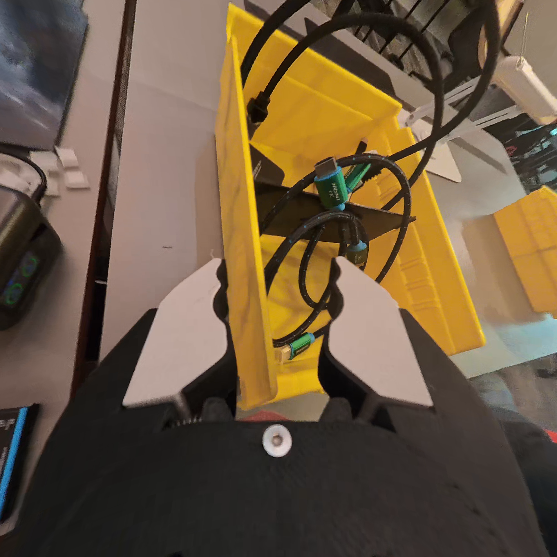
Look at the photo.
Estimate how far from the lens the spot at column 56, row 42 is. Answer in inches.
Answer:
8.7 inches
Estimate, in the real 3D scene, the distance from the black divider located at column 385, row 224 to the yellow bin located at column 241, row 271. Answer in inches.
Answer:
7.0 inches
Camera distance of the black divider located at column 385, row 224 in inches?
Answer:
9.9 inches
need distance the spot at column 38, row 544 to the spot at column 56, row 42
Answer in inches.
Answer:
14.4 inches
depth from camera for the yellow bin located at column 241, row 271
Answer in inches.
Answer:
6.1 inches
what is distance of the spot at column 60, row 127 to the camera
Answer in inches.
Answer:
8.1 inches
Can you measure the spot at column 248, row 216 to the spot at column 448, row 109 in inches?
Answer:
36.7 inches
